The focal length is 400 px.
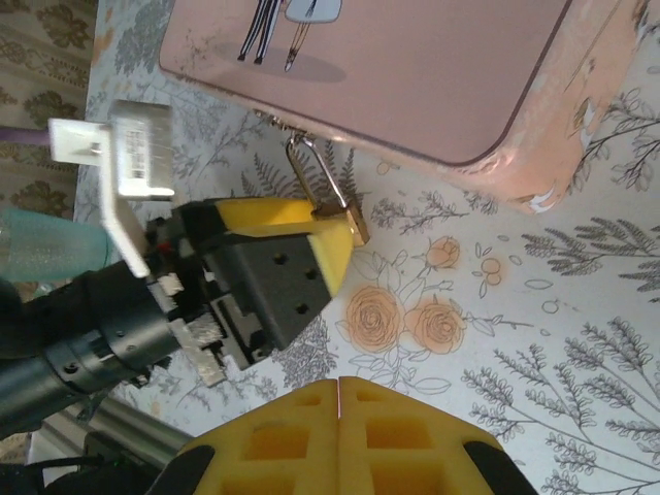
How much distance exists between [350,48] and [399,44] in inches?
0.91

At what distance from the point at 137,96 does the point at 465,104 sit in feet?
1.502

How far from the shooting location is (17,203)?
1.892 feet

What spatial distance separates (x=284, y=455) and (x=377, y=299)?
16.7 cm

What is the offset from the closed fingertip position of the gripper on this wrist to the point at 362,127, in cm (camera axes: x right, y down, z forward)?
(1.0, -8.0, 5.5)

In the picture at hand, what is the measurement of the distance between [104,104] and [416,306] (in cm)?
51.6

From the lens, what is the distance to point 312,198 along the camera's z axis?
0.271 metres

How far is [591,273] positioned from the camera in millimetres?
171

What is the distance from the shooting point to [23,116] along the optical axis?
58.4 centimetres

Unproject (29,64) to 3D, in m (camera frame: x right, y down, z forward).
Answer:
(-0.451, -0.271, 0.591)

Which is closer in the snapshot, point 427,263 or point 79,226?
point 427,263

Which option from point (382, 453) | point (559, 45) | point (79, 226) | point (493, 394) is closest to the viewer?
point (382, 453)

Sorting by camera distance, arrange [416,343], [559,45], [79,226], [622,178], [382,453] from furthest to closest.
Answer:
[79,226]
[416,343]
[622,178]
[559,45]
[382,453]

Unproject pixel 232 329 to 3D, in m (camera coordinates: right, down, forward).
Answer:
(-0.046, 0.038, 0.186)

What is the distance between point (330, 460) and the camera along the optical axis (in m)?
0.060

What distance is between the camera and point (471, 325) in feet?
0.660

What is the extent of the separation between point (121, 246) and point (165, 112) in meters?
0.061

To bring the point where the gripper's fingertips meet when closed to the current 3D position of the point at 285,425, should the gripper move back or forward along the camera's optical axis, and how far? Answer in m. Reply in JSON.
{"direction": "back", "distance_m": 0.022}

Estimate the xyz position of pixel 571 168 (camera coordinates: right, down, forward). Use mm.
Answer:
(102, -34, 170)

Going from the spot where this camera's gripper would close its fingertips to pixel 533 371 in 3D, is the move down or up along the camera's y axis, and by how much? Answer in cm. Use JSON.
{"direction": "down", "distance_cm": 2.1}

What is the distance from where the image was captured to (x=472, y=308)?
20.2cm

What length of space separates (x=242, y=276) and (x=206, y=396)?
0.197 m

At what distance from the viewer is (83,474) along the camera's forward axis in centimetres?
35.6

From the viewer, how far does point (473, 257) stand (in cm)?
20.4

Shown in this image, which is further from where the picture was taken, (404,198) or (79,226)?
(79,226)

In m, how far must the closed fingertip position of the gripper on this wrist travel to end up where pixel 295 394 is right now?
0.015
